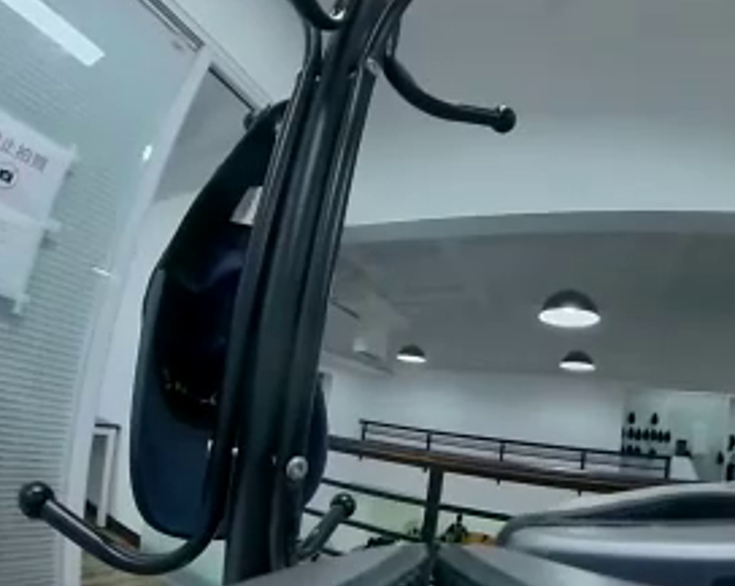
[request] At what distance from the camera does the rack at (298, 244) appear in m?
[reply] 0.23
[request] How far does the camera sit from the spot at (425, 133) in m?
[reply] 2.28
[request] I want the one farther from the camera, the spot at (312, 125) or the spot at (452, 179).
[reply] spot at (452, 179)
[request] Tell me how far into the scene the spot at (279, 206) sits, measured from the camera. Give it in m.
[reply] 0.24
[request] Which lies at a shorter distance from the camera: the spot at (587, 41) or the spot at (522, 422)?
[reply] spot at (587, 41)
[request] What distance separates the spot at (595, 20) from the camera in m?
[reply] 1.93
